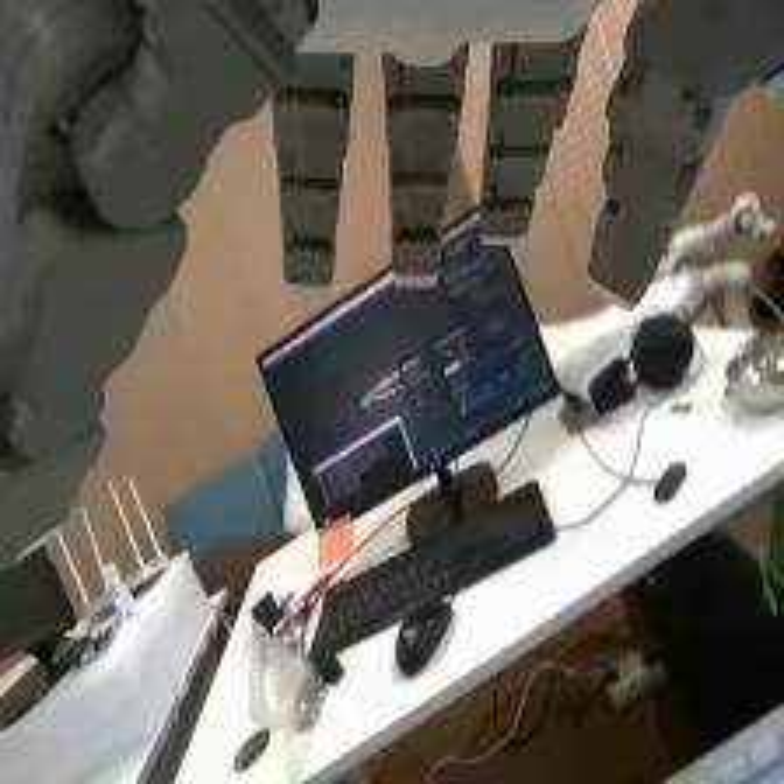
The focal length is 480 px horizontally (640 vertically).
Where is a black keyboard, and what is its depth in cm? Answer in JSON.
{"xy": [516, 526], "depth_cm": 80.0}
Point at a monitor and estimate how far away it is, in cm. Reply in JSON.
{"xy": [386, 386], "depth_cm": 98.9}
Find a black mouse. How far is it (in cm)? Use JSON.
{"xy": [421, 635], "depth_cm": 67.4}
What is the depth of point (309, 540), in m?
1.308
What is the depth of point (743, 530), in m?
1.609
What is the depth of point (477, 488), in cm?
98.9
